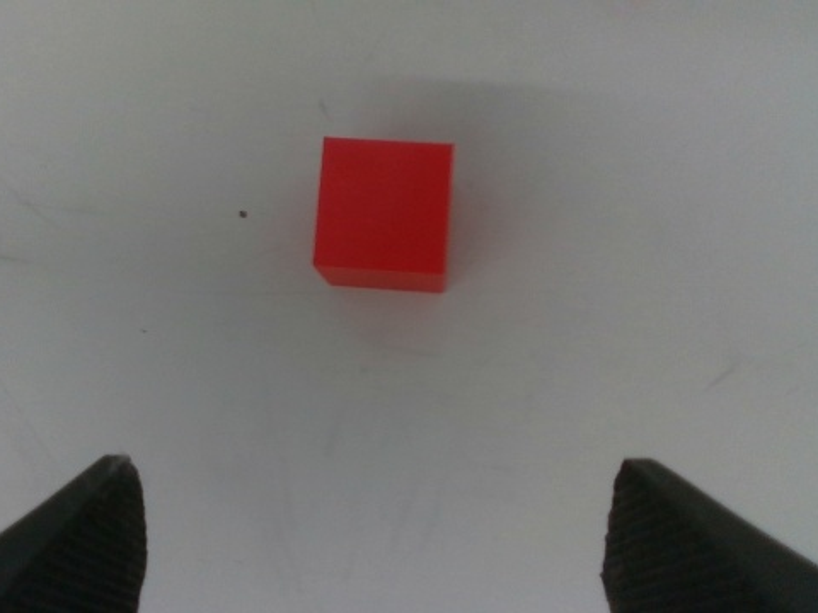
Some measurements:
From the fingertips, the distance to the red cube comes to 17.2 centimeters.
